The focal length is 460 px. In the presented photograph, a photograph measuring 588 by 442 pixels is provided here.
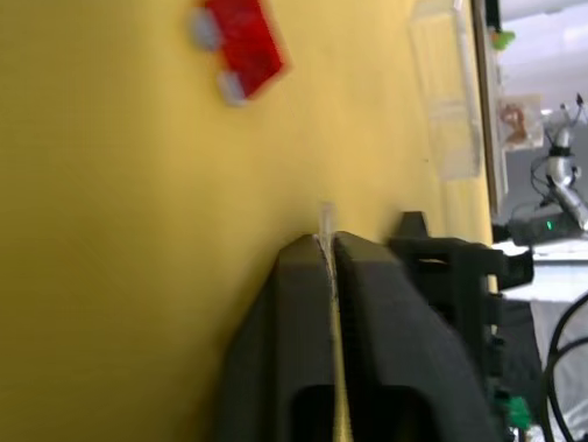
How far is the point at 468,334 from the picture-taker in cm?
14.3

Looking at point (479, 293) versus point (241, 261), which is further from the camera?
point (479, 293)

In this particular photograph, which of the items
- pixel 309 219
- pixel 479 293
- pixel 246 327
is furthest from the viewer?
pixel 479 293

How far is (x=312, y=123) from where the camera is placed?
0.11 meters

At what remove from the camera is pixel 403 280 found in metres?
0.08

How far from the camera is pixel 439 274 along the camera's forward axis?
0.15 m

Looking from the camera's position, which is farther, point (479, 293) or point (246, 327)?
point (479, 293)

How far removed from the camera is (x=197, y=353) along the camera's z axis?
6.7 centimetres

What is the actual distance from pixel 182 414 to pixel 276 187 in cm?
4.5

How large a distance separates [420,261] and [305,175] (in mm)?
71

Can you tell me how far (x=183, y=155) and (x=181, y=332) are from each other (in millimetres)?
26

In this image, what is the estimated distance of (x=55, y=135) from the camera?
0.05 m

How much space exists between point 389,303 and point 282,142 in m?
0.04

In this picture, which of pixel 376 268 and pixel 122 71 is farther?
pixel 376 268

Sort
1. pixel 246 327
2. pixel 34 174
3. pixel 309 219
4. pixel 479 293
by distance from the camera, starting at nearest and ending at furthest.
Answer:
pixel 34 174 < pixel 246 327 < pixel 309 219 < pixel 479 293

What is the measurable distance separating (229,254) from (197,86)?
2.7 centimetres

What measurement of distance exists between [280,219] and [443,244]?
0.08 metres

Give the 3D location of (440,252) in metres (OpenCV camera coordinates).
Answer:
(0.048, 0.010, 0.152)

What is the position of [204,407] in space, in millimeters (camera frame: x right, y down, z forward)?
(-13, 28, 67)

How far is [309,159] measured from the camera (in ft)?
0.35

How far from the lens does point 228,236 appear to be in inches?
2.94

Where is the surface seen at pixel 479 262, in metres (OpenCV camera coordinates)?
(0.059, 0.013, 0.148)

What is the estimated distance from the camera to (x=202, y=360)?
2.66 inches
